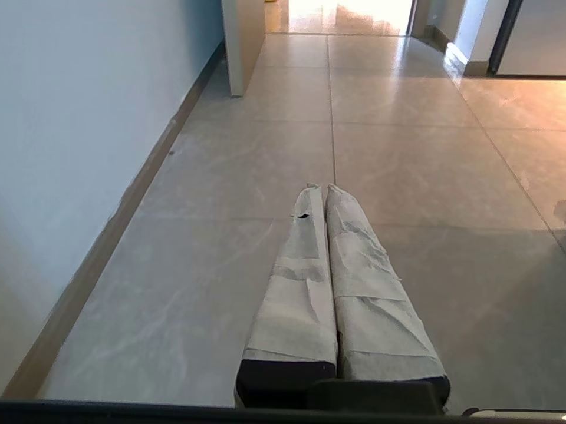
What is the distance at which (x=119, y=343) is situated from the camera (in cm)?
82.2

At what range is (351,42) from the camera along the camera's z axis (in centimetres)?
240.9

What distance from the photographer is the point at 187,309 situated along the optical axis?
34.95 inches

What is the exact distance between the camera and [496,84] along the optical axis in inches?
74.66

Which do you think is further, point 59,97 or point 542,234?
point 542,234

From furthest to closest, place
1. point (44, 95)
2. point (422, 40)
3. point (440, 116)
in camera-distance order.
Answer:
point (422, 40) > point (440, 116) > point (44, 95)

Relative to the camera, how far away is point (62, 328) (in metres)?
0.823

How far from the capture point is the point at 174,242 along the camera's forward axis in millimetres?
1059

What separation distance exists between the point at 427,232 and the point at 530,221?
32.7 centimetres

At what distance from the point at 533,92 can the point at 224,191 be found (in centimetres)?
161.0

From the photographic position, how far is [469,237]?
1.068 m

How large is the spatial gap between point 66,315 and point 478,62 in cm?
209.4

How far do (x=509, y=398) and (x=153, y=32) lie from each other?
140.4cm

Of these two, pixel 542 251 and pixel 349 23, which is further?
pixel 349 23

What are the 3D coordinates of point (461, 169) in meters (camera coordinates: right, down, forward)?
(0.620, -0.146, 1.323)

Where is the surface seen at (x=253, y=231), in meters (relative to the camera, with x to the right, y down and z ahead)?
(-0.087, 0.057, 1.087)

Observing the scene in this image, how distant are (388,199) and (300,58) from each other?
4.317 ft

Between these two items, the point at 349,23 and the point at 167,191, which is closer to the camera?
the point at 167,191

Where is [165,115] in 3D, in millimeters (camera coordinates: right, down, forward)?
(-434, -357, 1415)

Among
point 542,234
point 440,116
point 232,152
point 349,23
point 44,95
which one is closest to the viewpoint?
point 44,95

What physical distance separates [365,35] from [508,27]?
36.70 inches

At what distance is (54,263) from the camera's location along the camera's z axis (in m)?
0.807

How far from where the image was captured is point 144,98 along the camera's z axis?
122.2 centimetres
